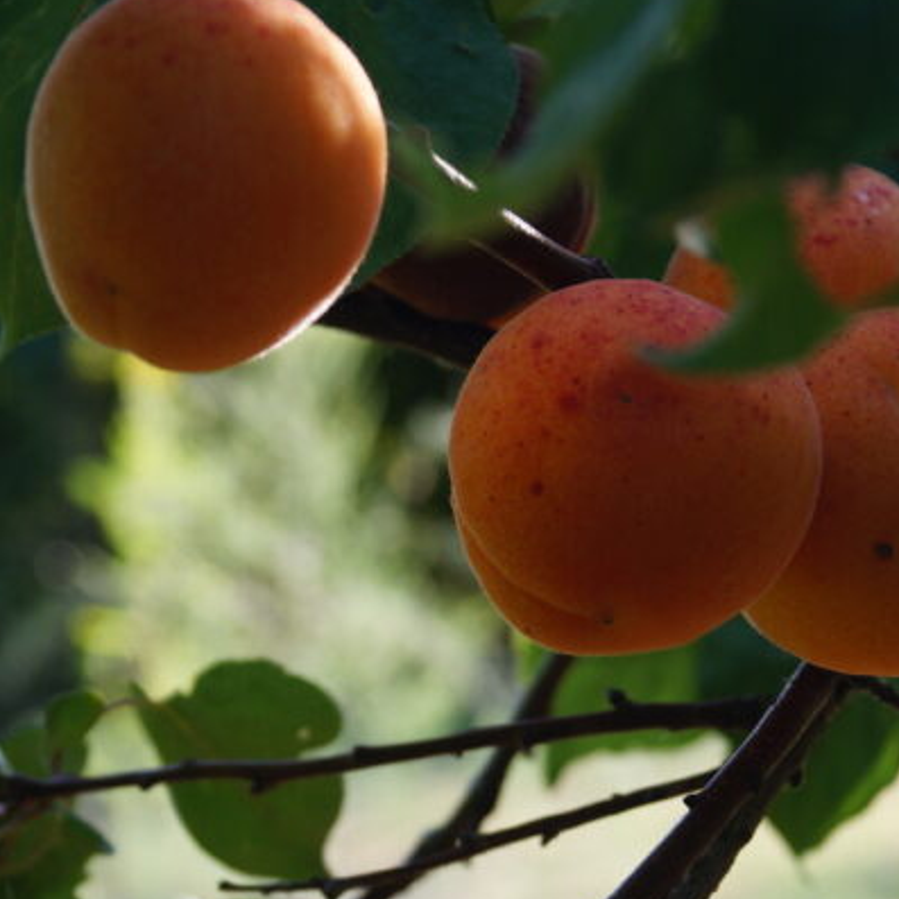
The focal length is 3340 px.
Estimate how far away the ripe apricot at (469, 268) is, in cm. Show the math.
Edges: (539, 55), (391, 297)
Actual size ≈ 4.5 cm
Size in the image = √((539 - 391)² + (297 - 55)²) = 284 px
Depth = focal length · actual size / size in the image = 3340 · 4.5 / 284 = 52.9 cm
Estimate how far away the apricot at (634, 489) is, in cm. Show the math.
Edges: (629, 278), (629, 656)
Actual size ≈ 4.9 cm
Size in the image = 656 - 278 = 378 px
Depth = focal length · actual size / size in the image = 3340 · 4.9 / 378 = 43.3 cm
